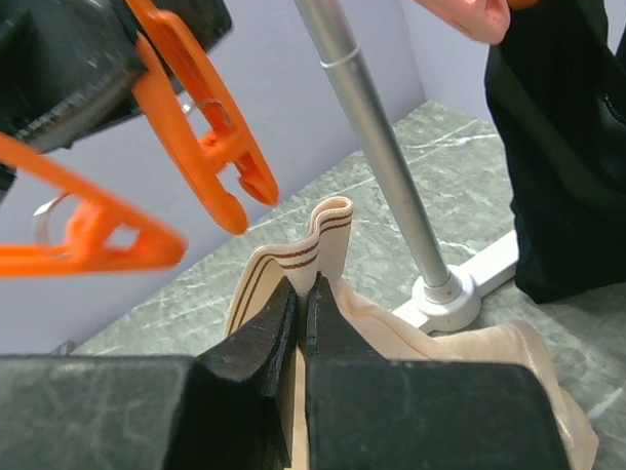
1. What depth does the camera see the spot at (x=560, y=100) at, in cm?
19.8
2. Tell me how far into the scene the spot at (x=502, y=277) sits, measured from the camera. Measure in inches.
14.2
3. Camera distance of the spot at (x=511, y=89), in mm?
190
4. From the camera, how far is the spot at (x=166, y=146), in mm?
101
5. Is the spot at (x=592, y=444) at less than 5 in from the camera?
no
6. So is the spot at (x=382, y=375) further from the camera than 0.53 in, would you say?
yes
